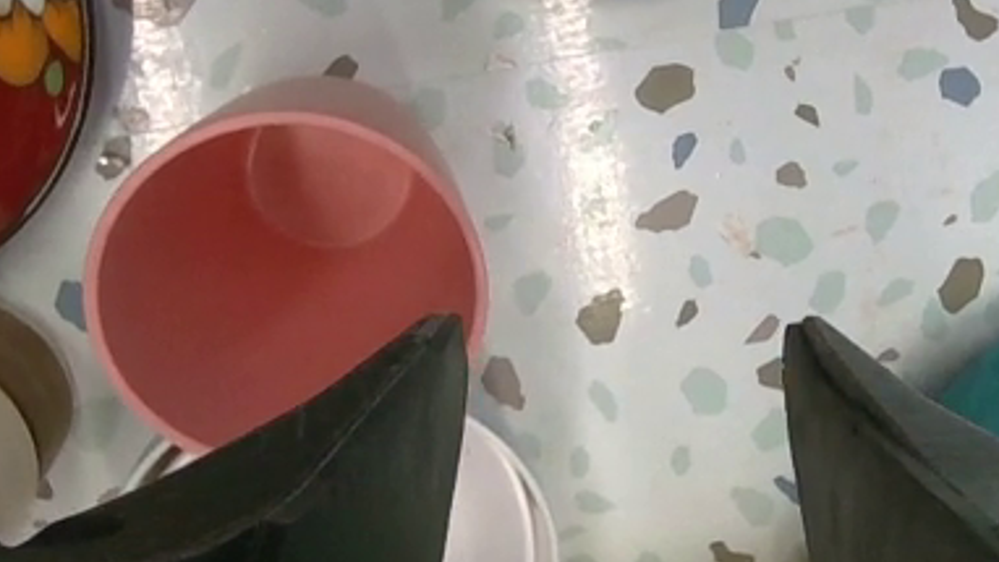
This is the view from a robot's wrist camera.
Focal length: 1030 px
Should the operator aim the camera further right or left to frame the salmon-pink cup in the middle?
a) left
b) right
a

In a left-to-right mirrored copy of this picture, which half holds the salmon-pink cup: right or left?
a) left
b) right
b

